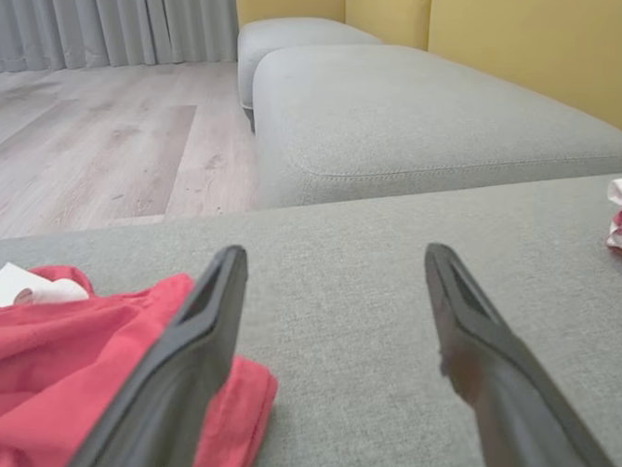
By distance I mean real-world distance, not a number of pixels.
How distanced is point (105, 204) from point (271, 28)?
3.945 ft

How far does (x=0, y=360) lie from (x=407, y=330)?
18.3 cm

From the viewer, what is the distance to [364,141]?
62.1cm

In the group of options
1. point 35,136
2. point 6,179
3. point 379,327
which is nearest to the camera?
point 379,327

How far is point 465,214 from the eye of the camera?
0.363 metres

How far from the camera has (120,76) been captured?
2.906m

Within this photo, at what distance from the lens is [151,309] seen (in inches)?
8.41

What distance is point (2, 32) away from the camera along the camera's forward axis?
10.039 feet

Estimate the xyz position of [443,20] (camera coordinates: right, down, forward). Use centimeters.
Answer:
(42.4, -67.9, 141.0)

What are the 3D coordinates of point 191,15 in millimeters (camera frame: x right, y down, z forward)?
(-843, -1550, 3214)

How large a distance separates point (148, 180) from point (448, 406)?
1.375 metres

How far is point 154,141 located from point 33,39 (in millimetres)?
2128

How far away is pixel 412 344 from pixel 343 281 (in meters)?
0.067

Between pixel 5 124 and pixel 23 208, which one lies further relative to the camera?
pixel 5 124

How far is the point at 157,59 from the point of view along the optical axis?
3311mm

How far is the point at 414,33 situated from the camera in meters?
1.585

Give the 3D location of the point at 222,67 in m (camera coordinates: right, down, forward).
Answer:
(-0.616, -1.164, 3.184)

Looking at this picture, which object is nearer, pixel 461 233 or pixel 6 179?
pixel 461 233

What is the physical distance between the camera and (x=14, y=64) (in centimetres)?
316.5

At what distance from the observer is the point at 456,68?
1078 millimetres

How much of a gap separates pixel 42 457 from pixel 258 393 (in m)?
0.075

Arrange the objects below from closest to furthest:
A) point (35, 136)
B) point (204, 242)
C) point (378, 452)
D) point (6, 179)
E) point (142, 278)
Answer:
point (378, 452) < point (142, 278) < point (204, 242) < point (6, 179) < point (35, 136)

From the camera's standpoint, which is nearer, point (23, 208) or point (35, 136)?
point (23, 208)
